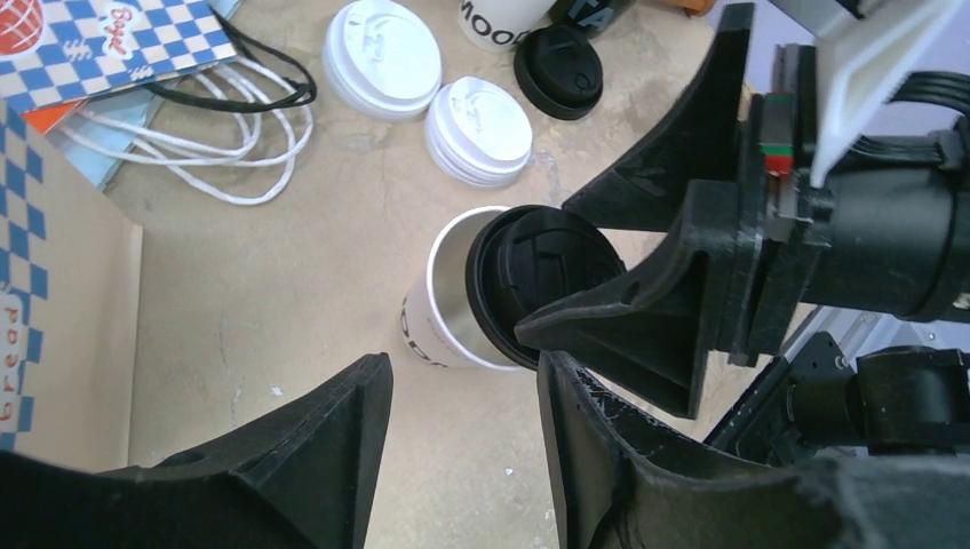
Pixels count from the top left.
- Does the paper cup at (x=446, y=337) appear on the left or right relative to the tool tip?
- Left, as far as I can tell.
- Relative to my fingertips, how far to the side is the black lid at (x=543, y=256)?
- Best guess: 3.3 centimeters to the right.
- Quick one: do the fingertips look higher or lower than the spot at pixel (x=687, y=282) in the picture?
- In the picture, the fingertips appear lower than the spot at pixel (x=687, y=282).
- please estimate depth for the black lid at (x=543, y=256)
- 23.9 centimeters, roughly.
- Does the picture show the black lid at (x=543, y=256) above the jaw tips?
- Yes.
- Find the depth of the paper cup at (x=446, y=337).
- Estimated at 24.0 centimeters.
